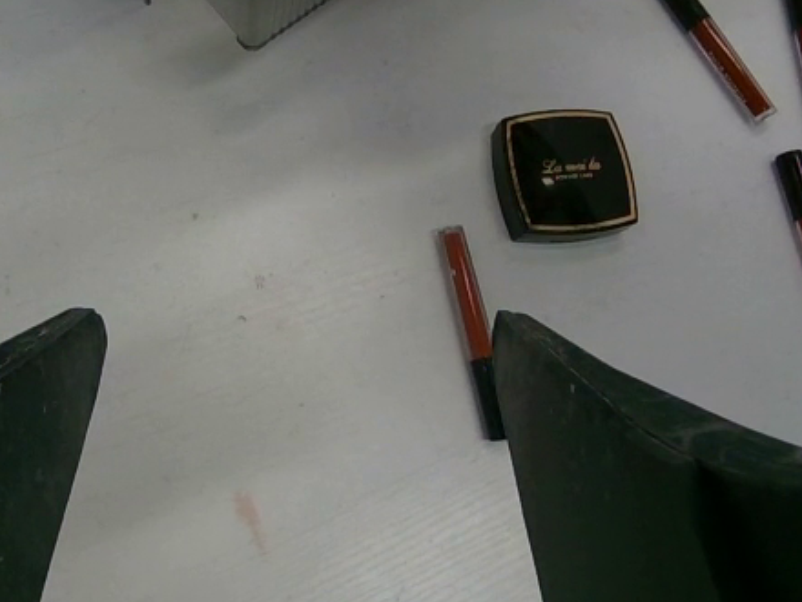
Q1. Measure the straight-line distance from the black square compact near (569,176) to the red-and-black tube near (471,321). (in meters)
A1. 0.090

Q2. The black square compact near (569,176): how wide in meters?
A2. 0.071

Q3. Checking: how far is the red-and-black tube near (471,321) from my camera right now in meters?
A3. 0.345

